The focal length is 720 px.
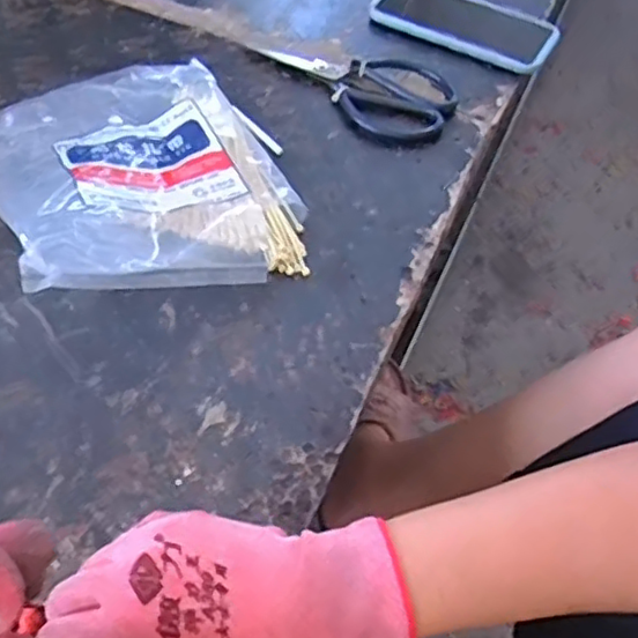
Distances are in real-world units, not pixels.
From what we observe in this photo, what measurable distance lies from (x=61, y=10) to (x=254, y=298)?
1.249 ft

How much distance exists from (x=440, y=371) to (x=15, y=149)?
72.9cm

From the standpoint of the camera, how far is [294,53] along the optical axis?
63.0cm

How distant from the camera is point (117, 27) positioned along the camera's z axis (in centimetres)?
64.3

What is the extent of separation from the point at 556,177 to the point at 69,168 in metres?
1.05

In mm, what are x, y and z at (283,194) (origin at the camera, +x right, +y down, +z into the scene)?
(-26, -91, 519)

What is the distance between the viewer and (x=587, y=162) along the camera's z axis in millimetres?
1358

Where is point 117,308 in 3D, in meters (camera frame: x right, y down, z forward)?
(-0.133, -0.008, 0.466)

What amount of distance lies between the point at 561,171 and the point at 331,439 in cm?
107.8

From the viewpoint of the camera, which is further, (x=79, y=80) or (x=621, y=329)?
(x=621, y=329)

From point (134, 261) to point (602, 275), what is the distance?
1.00 meters

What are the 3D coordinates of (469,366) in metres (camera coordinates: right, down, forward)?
(0.229, 0.071, 1.102)

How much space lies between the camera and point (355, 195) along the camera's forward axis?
21.23 inches

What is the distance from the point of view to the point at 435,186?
542 mm

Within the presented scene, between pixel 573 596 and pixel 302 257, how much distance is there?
0.902 ft

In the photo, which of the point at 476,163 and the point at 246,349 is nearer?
the point at 246,349

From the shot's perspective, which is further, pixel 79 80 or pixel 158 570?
pixel 79 80

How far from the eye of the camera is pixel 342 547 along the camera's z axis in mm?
300

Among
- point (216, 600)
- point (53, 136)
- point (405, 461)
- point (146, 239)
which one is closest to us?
point (216, 600)

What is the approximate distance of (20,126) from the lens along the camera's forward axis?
553 mm

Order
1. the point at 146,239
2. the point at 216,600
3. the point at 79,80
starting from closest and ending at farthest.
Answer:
the point at 216,600, the point at 146,239, the point at 79,80

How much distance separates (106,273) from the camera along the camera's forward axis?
1.340ft

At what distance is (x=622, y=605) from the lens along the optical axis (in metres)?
0.31
